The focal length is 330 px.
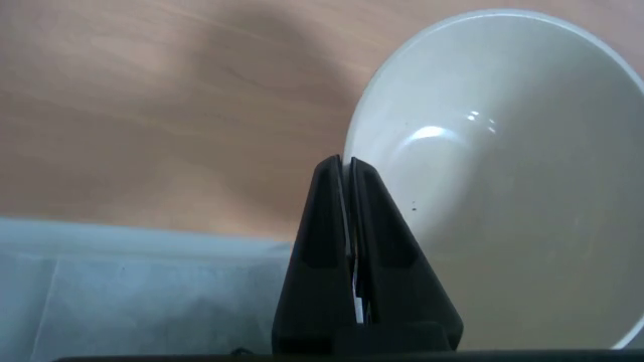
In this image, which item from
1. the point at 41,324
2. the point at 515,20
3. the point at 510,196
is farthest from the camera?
the point at 41,324

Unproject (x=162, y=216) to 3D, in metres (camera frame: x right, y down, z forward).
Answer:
(-0.088, 0.017, 0.181)

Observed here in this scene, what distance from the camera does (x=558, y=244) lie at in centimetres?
15.9

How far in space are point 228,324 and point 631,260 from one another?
89.2 centimetres

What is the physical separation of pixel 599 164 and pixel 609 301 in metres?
0.06

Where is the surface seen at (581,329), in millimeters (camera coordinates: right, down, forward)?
(109, 60, 134)

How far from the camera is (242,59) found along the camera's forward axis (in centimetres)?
20.7

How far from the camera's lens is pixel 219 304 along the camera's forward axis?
0.87 metres

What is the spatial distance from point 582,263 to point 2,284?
30.08 inches

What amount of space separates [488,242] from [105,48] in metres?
0.23

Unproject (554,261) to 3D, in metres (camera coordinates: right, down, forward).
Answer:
(0.114, 0.037, 0.157)

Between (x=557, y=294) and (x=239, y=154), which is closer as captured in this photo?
(x=557, y=294)

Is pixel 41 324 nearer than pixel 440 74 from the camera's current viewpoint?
No

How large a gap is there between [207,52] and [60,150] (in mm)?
96

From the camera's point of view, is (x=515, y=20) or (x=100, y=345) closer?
(x=515, y=20)

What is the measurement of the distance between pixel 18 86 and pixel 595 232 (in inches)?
11.36

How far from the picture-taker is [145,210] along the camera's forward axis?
7.01 inches

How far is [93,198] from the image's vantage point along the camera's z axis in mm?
169

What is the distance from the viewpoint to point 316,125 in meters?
0.22

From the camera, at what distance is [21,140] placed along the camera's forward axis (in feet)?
0.53

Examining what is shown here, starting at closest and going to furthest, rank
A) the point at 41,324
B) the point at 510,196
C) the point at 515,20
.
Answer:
the point at 515,20 < the point at 510,196 < the point at 41,324

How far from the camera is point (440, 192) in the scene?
178 millimetres

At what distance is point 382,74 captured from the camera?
120mm
